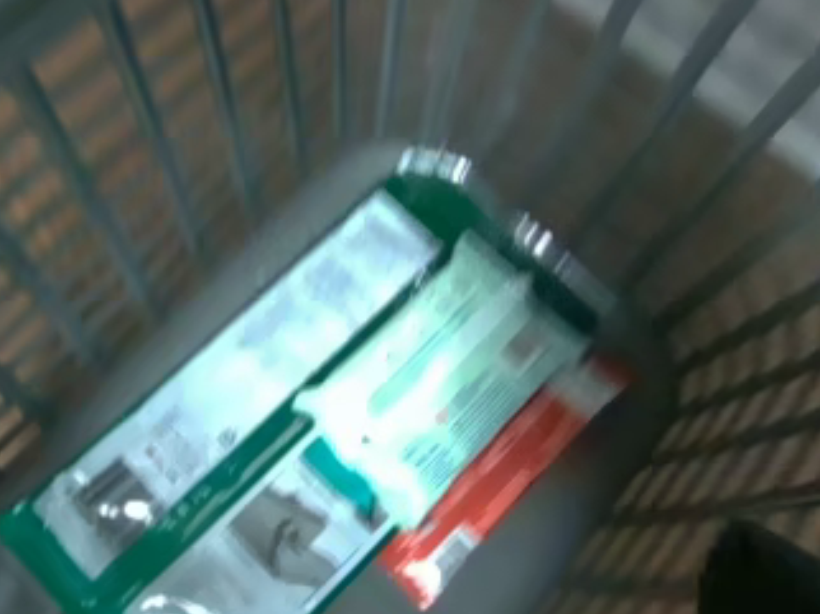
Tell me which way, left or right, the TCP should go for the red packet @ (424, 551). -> right
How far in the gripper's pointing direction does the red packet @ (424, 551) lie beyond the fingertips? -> 222 mm
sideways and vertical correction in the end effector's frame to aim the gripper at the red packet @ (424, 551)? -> 44 mm right / 219 mm down
